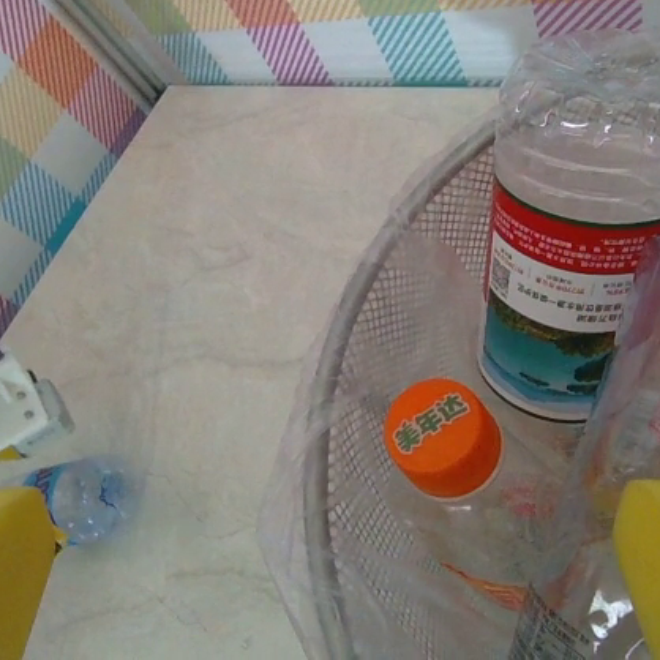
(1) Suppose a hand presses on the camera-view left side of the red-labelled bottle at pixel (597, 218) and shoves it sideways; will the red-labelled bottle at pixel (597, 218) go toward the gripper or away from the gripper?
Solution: away from the gripper
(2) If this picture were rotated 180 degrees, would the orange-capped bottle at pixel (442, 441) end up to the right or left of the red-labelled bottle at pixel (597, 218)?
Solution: right
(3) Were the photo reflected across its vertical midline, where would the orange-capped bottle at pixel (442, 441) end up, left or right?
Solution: left
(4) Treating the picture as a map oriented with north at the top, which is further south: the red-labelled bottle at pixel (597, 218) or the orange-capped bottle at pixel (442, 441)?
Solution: the orange-capped bottle
